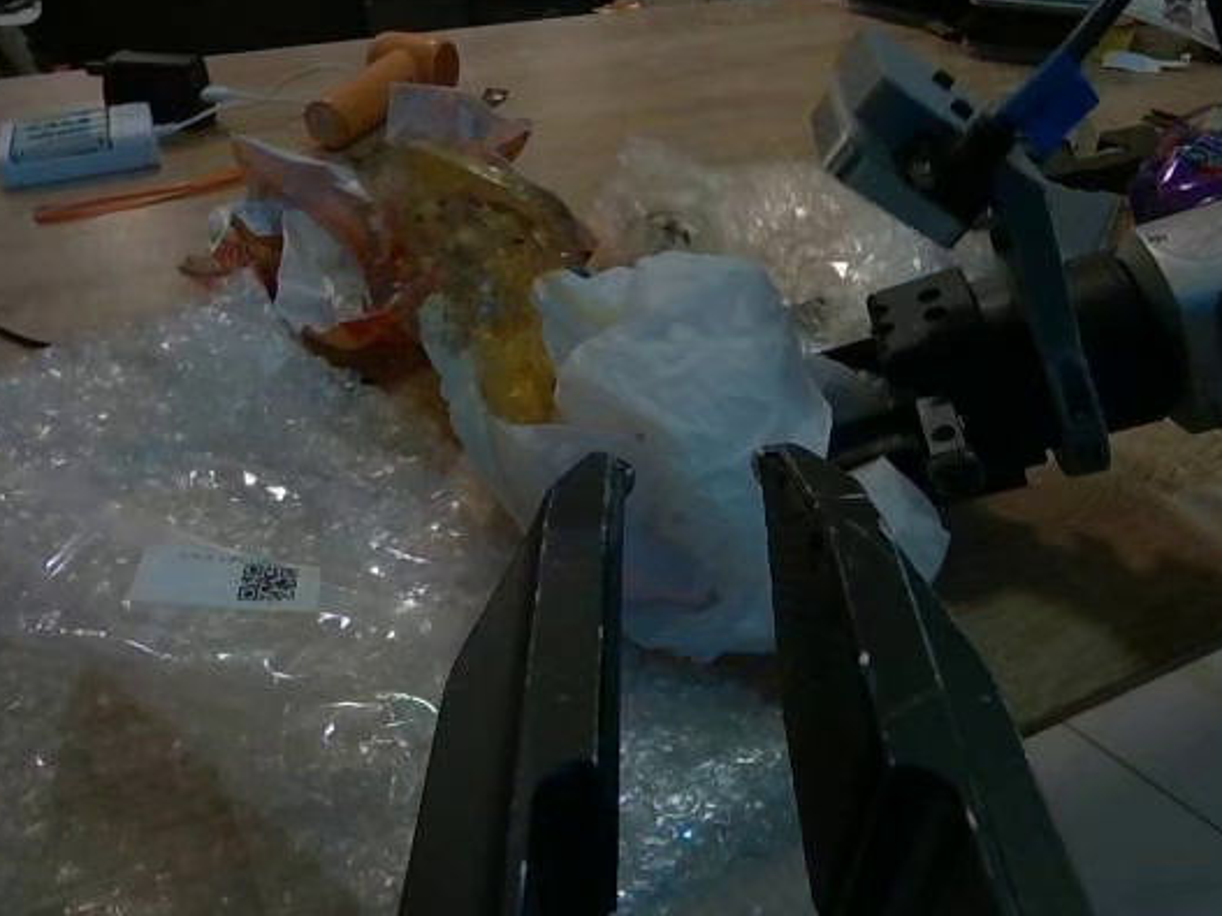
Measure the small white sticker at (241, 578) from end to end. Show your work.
Actual span ≈ 4.4 cm
Edges: (134, 572), (322, 583)
Apparent span = √((322 − 134)² + (583 − 572)²) = 188 px
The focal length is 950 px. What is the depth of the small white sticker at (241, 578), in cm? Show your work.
Distance from the camera = focal length × actual span / apparent span = 950 × 4.4 / 188 = 22.2 cm
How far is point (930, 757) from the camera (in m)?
0.065
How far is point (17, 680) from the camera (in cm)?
21.3
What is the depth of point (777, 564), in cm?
9.8
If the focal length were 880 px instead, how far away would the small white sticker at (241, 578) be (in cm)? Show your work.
Distance from the camera = focal length × actual span / apparent span = 880 × 4.4 / 188 = 20.6 cm
